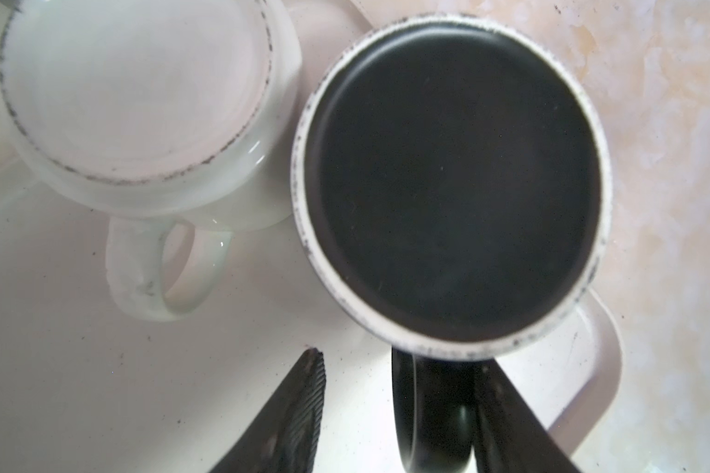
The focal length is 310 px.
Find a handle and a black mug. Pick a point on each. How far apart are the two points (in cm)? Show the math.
Handle: at (135, 238), depth: about 9.0 cm
Black mug: at (453, 181), depth: about 7.5 cm
Offset across the image: about 9.0 cm
Depth offset = 9.0 - 7.5 = 1.5 cm
Distance = sqrt(offset across the image^2 + depth offset^2) = sqrt(9.0^2 + 1.5^2) = 9.1 cm
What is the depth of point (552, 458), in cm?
6.0
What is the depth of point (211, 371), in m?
0.15
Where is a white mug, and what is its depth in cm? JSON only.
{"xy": [151, 53], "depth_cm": 8.7}
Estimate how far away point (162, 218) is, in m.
0.09
